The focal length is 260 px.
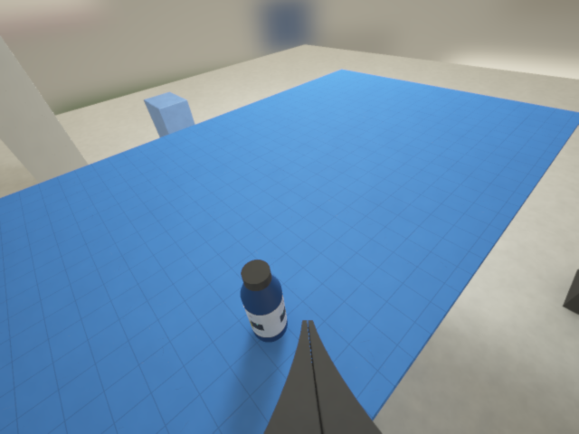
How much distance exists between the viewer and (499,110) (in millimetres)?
758

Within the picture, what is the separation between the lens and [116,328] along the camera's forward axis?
1.177 feet

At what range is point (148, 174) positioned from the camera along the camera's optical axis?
645 mm

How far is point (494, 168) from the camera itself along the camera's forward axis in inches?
21.98

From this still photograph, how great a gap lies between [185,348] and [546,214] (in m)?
2.02

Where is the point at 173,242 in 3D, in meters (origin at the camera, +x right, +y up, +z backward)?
(-0.207, -0.046, -0.470)

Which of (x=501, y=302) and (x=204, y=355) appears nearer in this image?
(x=204, y=355)

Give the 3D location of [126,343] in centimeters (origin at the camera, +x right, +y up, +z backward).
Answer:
(-21.2, -16.4, -34.3)

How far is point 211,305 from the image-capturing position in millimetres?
374

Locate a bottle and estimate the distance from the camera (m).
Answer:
[263,301], 0.271 m

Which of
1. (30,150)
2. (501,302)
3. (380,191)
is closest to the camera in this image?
(380,191)

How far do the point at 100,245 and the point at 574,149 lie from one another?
2963 millimetres

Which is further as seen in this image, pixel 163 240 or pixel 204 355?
pixel 163 240

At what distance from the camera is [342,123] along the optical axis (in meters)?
0.78

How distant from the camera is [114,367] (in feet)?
1.06

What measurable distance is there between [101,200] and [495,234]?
766 millimetres

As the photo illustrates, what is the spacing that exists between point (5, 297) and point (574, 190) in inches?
101.34

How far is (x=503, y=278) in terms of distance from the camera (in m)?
1.25
